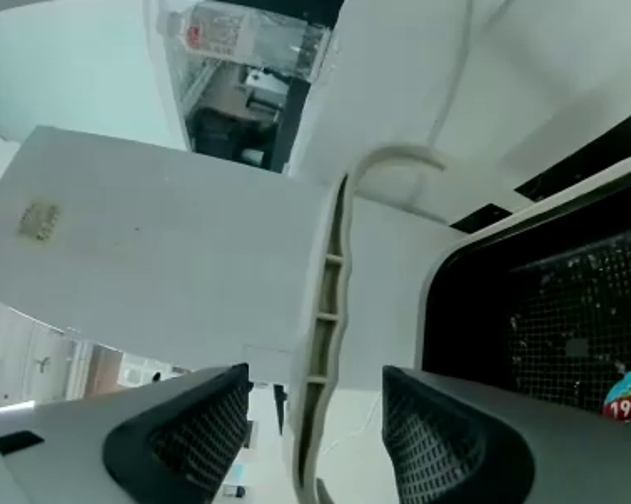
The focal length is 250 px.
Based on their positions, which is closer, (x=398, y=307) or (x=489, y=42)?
(x=489, y=42)

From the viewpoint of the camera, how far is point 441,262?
0.255 metres

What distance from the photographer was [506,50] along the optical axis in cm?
14.8

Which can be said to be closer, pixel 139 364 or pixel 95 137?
pixel 95 137

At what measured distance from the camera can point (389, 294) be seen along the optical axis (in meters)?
0.335

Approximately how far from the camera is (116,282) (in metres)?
0.243

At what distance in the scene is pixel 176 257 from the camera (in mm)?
272

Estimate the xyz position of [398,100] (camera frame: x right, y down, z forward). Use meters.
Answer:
(0.084, -0.154, 0.229)

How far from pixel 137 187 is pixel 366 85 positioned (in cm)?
29.8

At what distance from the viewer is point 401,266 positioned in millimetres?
353

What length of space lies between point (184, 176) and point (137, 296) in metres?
0.163

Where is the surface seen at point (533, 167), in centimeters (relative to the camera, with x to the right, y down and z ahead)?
(27.7, -10.7, 25.4)

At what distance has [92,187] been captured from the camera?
0.861ft

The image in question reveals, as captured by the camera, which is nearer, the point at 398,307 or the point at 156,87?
the point at 398,307

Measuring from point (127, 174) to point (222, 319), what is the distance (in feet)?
0.759

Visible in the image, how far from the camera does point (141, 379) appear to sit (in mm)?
2716

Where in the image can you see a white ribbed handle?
(321,279)

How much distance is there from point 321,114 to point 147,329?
304 mm
